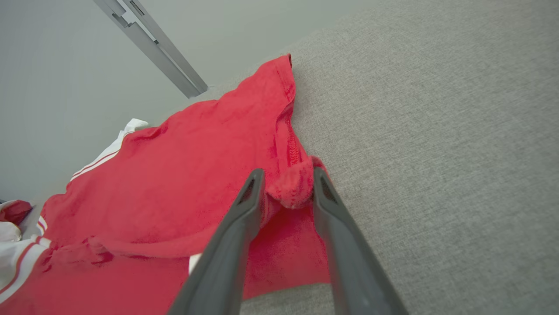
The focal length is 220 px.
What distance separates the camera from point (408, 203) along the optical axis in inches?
5.24

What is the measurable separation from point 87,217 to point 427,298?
363 millimetres

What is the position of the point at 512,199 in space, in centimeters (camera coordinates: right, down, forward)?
(13.0, 2.4, 11.4)

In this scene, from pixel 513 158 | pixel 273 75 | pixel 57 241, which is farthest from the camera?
pixel 57 241

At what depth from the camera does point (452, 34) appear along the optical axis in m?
0.199

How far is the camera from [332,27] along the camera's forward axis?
0.300m

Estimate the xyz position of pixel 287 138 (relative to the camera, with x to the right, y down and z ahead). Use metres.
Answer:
(0.007, -0.016, 0.188)

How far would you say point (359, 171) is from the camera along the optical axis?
0.157 metres

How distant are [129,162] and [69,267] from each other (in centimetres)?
13.8

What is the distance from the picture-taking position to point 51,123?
646 mm

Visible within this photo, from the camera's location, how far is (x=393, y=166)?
0.490 ft

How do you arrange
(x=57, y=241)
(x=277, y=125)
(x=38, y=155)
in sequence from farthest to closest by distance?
(x=38, y=155) → (x=57, y=241) → (x=277, y=125)

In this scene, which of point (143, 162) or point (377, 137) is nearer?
point (377, 137)

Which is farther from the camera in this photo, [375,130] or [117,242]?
[117,242]

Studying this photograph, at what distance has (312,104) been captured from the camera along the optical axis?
21.6cm

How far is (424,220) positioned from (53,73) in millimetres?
845

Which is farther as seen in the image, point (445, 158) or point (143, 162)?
point (143, 162)

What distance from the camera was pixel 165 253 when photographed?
0.180 m

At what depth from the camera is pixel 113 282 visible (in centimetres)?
19.4

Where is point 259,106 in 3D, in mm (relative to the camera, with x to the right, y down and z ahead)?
(-21, -54, 234)

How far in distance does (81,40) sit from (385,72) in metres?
0.692

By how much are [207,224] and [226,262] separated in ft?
0.419

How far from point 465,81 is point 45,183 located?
4.173 ft
